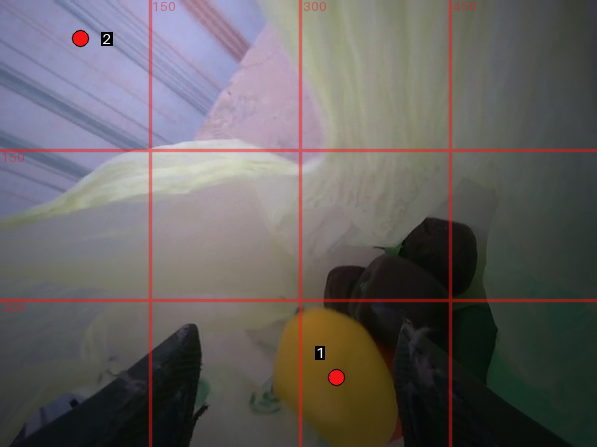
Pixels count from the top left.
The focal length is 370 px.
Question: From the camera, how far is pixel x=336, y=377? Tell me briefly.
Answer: Pixel x=336, y=377 is at a depth of 179 millimetres.

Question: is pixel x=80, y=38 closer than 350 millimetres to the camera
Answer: no

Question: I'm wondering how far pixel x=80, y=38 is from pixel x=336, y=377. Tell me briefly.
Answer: Going straight from pixel x=336, y=377 to pixel x=80, y=38 covers 504 millimetres.

